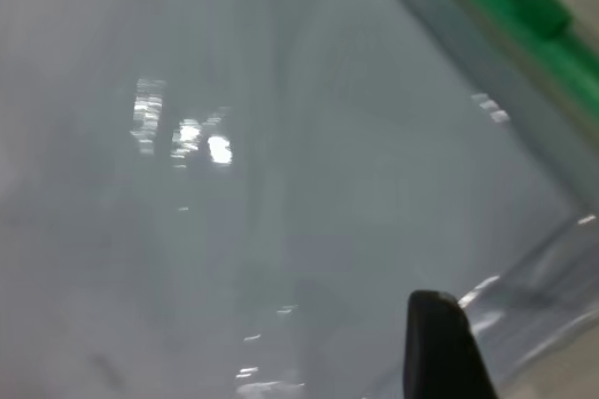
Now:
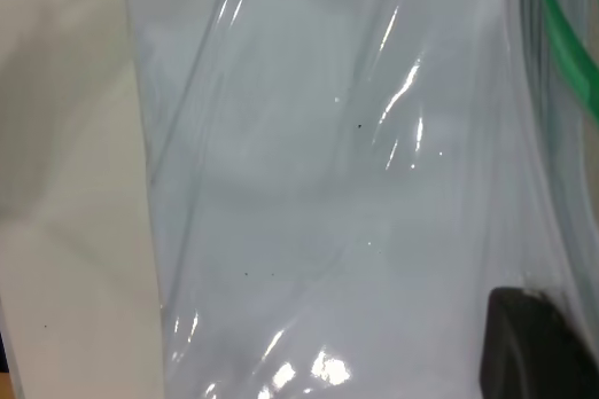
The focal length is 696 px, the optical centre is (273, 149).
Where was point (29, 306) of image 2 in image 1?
out of view
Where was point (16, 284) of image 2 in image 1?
out of view
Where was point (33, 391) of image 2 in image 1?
out of view
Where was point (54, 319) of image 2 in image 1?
out of view
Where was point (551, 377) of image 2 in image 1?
on the gripper
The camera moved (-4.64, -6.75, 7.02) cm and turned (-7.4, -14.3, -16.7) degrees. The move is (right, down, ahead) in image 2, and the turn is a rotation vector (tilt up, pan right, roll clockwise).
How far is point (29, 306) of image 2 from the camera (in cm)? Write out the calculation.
Same point in image 1: out of view, so can't triangulate
Estimated depth ≈ 37.1 cm
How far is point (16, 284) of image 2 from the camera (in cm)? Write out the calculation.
Same point in image 1: out of view, so can't triangulate
Estimated depth ≈ 38.7 cm
